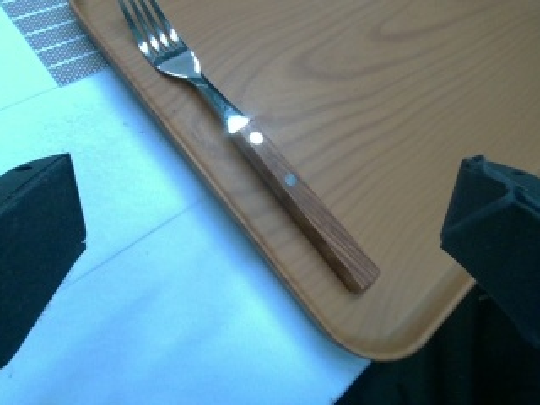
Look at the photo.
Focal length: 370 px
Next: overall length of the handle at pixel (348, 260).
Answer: 10.0 cm
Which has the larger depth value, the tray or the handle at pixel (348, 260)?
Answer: the tray
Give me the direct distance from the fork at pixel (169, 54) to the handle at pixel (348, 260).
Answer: 14.6 cm
